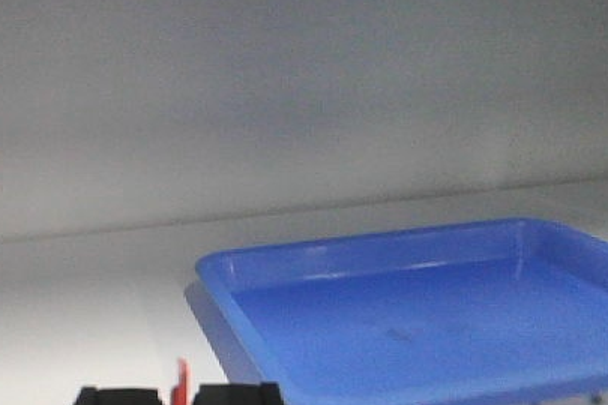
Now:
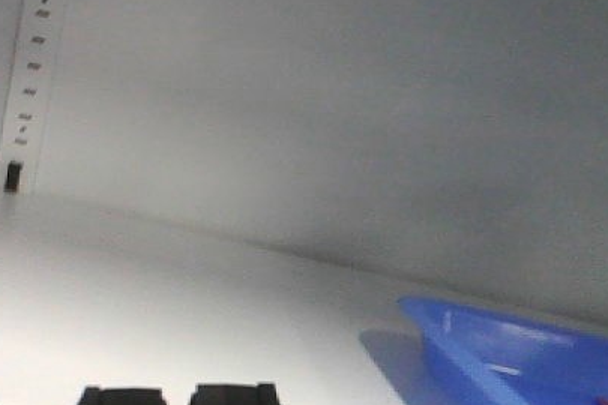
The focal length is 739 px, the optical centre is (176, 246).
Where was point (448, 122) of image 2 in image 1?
[223, 99]
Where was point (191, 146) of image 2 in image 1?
[44, 175]
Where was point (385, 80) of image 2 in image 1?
[168, 84]
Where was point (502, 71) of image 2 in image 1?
[249, 52]
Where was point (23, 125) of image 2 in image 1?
out of view
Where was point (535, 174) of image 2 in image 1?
[297, 116]
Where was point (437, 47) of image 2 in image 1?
[197, 49]
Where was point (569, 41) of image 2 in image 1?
[290, 16]
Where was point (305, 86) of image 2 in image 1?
[112, 106]
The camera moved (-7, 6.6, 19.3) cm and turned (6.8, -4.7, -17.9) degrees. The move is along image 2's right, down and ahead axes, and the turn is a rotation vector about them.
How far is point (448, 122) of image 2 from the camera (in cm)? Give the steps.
Match in image 1: (223, 99)
Lens distortion: small
Corrected for the turn = (223, 99) rotated by (-6.8, 4.7, 17.9) degrees = (312, 217)
Disparity in x = 312 - 448 = -136 px
Pixels from centre = 312 - 176 = 136 px
Depth = (focal length * move right - pixels from centre * move ahead) / disparity = (739 * (-7) - 136 * 19.3) / (-136) = (-5173 - 2624.8) / (-136) = -7797.8 / (-136) = 57.3 cm
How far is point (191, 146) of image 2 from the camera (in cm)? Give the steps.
Match in image 1: (44, 175)
Lens distortion: small
Corrected for the turn = (44, 175) rotated by (-6.8, 4.7, 17.9) degrees = (120, 235)
Disparity in y = 235 - 146 = 89 px
Pixels from centre = 235 - 246 = -11 px
Depth = (focal length * move down - pixels from centre * move ahead) / disparity = (739 * 6.6 - (-11) * 19.3) / 89 = (4877.4 - (-212.3)) / 89 = 5089.7 / 89 = 57.2 cm
